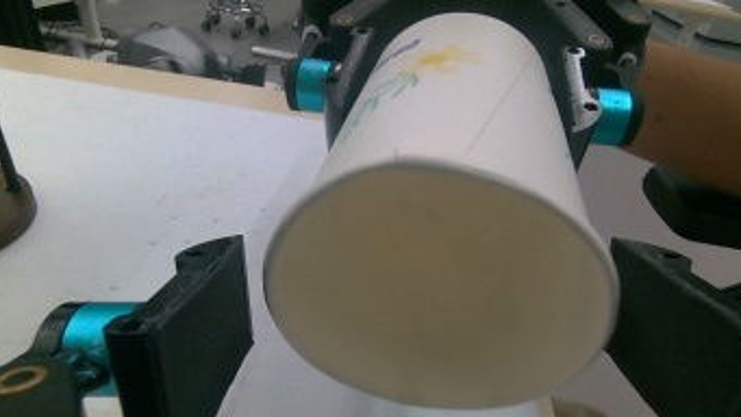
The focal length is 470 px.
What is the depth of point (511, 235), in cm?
8.0
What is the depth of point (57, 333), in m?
0.079
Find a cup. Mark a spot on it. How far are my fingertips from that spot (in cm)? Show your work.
Where the fingertips would meet: pixel (422, 292), depth ≈ 11.4 cm
Cup: pixel (442, 287), depth ≈ 8.7 cm
Ahead = object depth - fingertip depth = 8.7 - 11.4 = -2.7 cm
Right of the fingertips ≈ 0.1 cm
Down from the fingertips ≈ -0.3 cm
Total distance = √(ahead² + right² + down²) = √((-2.7)² + 0.1² + (-0.3)²) = 2.7 cm
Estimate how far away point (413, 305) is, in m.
0.090
